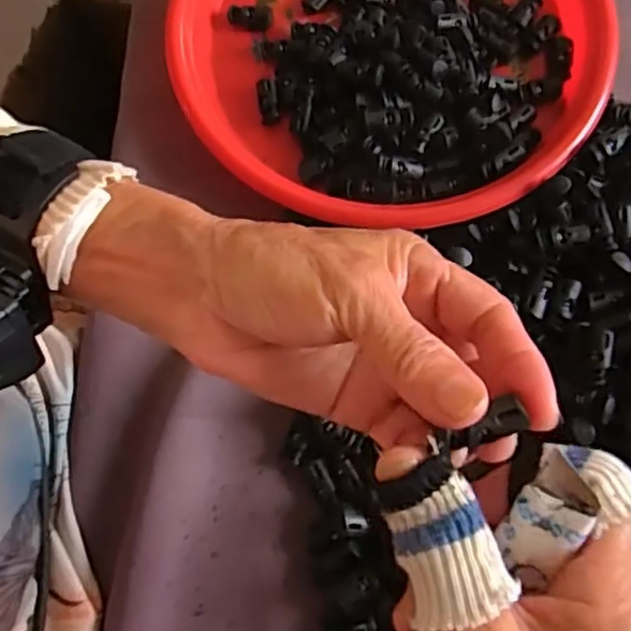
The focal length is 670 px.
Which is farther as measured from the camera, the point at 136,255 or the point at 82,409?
the point at 82,409

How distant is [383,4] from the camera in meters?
0.382

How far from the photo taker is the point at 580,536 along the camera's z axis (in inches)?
7.75

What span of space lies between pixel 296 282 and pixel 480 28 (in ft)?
0.833

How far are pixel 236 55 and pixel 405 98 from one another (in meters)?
0.114

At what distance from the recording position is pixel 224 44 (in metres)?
0.398

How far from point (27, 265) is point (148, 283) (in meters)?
0.050

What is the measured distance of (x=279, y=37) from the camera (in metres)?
0.393

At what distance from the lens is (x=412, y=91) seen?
353mm

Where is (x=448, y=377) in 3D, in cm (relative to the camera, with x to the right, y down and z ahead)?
(3.9, 1.6, 20.1)

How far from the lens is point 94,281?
9.99 inches

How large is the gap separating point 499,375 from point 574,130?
0.642 feet

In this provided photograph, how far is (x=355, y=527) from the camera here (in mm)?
324

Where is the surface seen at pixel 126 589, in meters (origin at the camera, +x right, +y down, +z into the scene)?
(-0.084, 0.118, 0.335)

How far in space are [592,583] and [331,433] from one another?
0.156 m

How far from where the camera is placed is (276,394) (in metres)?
0.244

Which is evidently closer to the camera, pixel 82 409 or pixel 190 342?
pixel 190 342

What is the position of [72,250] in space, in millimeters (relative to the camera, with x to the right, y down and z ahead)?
(-88, -26, 247)

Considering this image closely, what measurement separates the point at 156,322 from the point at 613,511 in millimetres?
157

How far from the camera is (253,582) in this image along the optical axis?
0.341m
